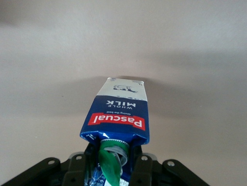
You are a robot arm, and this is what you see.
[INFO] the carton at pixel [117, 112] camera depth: 176 mm
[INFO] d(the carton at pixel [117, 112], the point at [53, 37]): 276 mm
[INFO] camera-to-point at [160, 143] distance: 421 mm
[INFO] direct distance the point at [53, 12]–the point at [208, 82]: 391 mm
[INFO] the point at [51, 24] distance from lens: 334 mm
